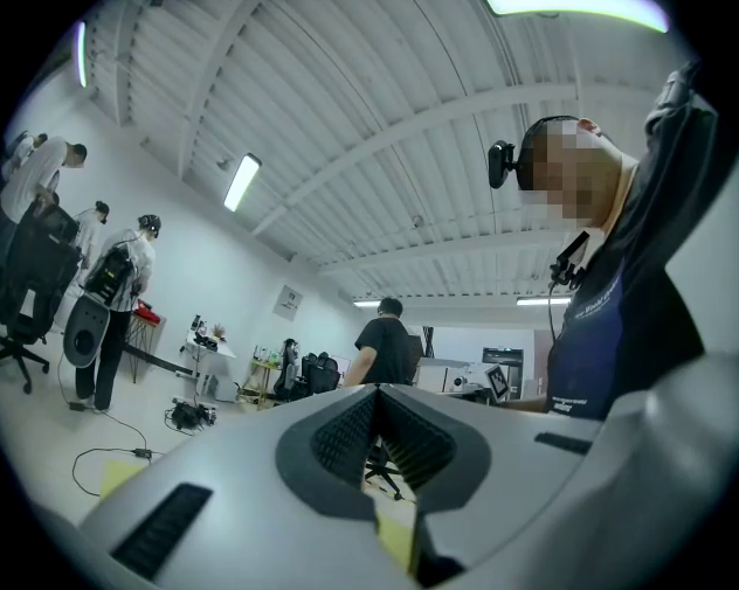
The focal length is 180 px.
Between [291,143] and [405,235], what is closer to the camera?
[291,143]

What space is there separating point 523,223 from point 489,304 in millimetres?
1890

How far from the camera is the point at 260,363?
8.322 feet

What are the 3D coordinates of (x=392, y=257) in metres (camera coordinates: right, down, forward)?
(0.358, -0.590, 2.715)

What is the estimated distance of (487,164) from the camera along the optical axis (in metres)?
1.192

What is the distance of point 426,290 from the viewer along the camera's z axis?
142.27 inches

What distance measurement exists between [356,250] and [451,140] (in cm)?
219.8

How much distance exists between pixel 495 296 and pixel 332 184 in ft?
11.143

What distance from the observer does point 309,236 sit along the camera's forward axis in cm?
300.4

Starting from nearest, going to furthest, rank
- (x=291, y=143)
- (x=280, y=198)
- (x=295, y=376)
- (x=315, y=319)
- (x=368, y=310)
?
1. (x=291, y=143)
2. (x=280, y=198)
3. (x=295, y=376)
4. (x=315, y=319)
5. (x=368, y=310)

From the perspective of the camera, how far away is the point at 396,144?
1310 mm

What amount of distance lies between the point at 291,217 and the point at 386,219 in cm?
158.9

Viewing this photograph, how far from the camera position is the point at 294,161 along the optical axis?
5.552 ft

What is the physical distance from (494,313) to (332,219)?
3509 mm

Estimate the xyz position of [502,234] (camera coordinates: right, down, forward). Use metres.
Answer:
(1.613, -0.746, 1.773)

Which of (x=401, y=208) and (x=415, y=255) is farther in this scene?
(x=415, y=255)

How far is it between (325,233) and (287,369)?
233.3 centimetres

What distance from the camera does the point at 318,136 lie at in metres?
1.370

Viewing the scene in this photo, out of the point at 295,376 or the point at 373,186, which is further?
the point at 295,376

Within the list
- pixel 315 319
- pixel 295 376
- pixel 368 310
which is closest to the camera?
pixel 295 376

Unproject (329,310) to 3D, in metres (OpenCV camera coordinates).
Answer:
(-0.992, 0.375, 4.259)

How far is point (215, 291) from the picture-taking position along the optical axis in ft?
7.992

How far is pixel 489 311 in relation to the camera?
3.204 meters
